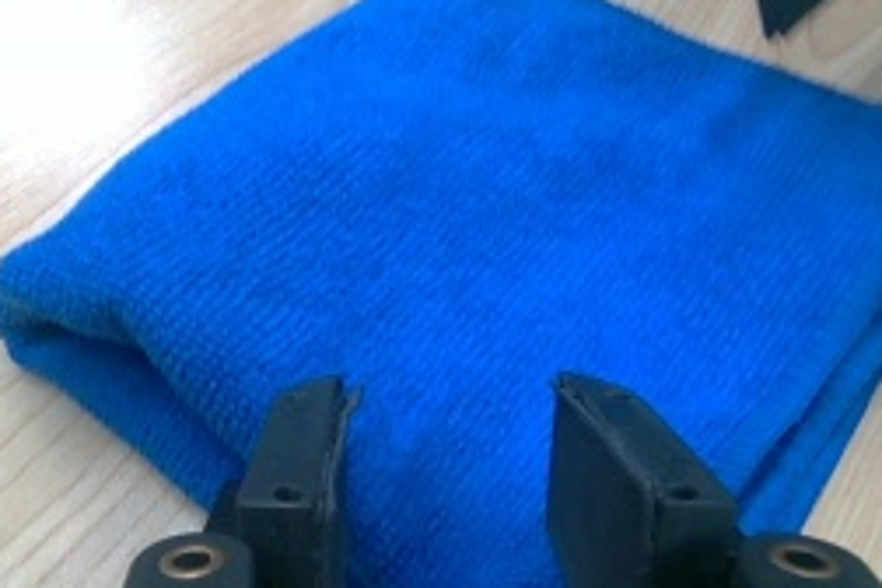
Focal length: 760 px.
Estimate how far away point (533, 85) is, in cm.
17.4
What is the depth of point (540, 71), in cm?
17.6
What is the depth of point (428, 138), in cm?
15.1
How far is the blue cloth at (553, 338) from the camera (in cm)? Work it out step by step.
Physical span: about 12.9 cm
Edge pixels: (186, 118), (814, 494)
Span in the image = sqrt((814 - 186)^2 + (494 - 118)^2) = 732 px
Depth = focal length * physical span / span in the image = 760 * 12.9 / 732 = 13.4 cm
